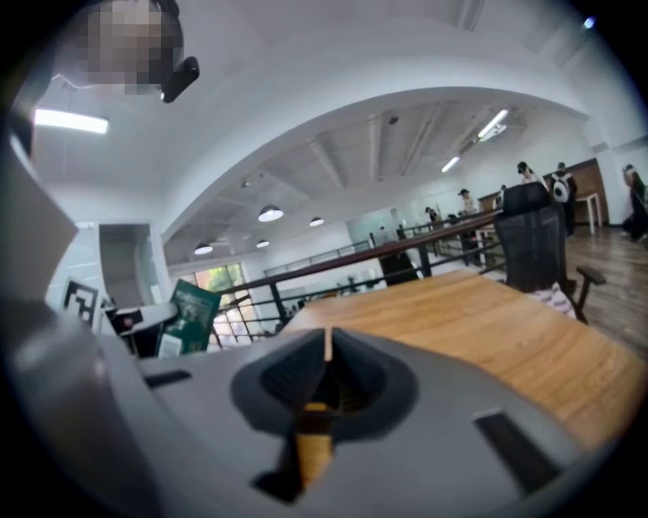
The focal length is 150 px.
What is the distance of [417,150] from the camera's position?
3.778 meters

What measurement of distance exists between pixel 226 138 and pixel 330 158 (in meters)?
3.352

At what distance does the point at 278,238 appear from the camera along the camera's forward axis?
6.972 m

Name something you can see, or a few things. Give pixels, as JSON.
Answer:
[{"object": "packet", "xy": [187, 315]}]

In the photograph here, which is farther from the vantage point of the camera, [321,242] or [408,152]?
[321,242]

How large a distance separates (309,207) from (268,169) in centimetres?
305.9

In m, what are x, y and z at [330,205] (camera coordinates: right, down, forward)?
(0.107, -2.109, 6.360)

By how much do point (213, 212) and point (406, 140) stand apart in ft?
21.564

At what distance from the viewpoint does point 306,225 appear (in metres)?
6.661

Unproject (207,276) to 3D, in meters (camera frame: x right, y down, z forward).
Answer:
(-4.985, 0.902, 5.278)

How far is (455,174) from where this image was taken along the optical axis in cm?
469.8

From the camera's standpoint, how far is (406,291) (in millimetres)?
705

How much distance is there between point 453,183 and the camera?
15.676ft

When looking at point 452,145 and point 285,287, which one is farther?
point 285,287

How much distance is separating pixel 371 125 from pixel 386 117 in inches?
16.34

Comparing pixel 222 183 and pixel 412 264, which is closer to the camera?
pixel 222 183

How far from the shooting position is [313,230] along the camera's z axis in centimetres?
662.4

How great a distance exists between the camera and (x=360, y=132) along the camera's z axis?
3.119 metres
